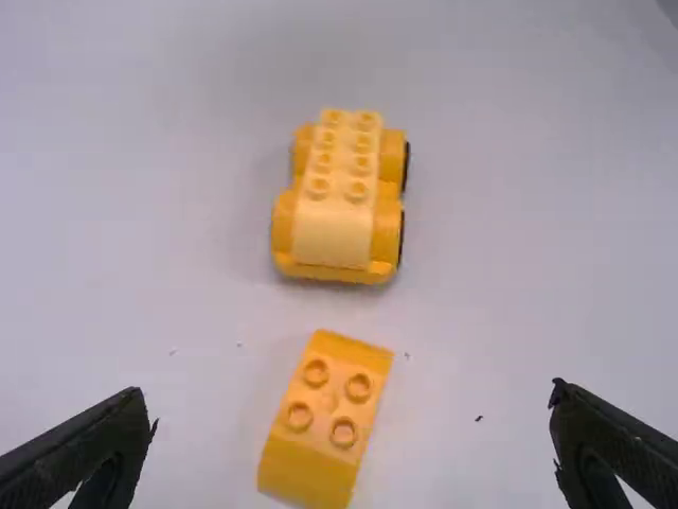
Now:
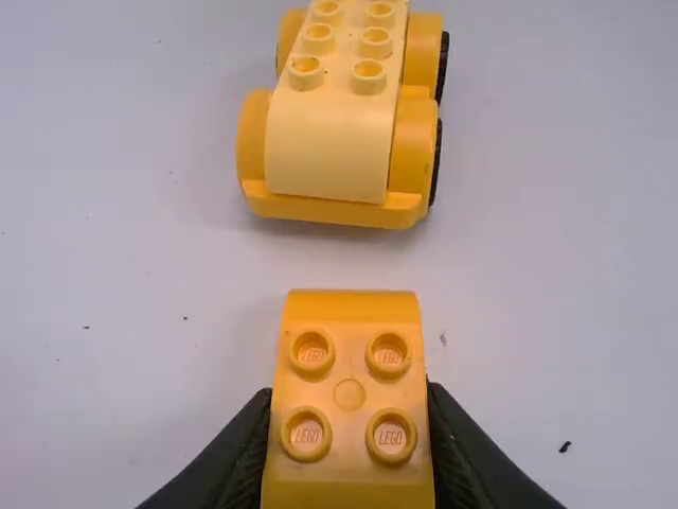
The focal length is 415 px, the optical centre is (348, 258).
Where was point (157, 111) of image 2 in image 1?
[200, 190]
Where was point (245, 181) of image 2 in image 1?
[275, 253]
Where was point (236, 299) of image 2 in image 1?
[271, 331]
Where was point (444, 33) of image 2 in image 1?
[407, 143]
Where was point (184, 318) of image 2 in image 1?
[237, 344]
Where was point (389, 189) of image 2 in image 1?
[371, 260]
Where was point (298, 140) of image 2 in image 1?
[314, 232]
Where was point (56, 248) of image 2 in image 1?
[141, 297]
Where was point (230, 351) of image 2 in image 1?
[269, 366]
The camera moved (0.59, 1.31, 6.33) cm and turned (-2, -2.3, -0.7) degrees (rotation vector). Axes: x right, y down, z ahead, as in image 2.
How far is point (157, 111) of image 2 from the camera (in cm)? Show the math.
In image 1: (200, 190)
Lens distortion: small
With the camera's turn undone = (200, 190) rotated by (2, 2.3, 0.7) degrees = (219, 174)
Parallax in y = 174 - 111 = 63 px
Pixels from centre = 174 - 258 = -84 px
Depth = (focal length * move down - pixels from centre * move ahead) / parallax = (415 * 1.31 - (-84) * 6.33) / 63 = (543.65 - (-531.72)) / 63 = 1075.37 / 63 = 17.1 cm
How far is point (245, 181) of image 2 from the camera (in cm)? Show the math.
In image 1: (275, 253)
Lens distortion: small
With the camera's turn undone = (275, 253) rotated by (2, 2.3, 0.7) degrees = (292, 238)
Parallax in y = 238 - 181 = 57 px
Pixels from centre = 238 - 258 = -20 px
Depth = (focal length * move down - pixels from centre * move ahead) / parallax = (415 * 1.31 - (-20) * 6.33) / 57 = (543.65 - (-126.6)) / 57 = 670.25 / 57 = 11.8 cm
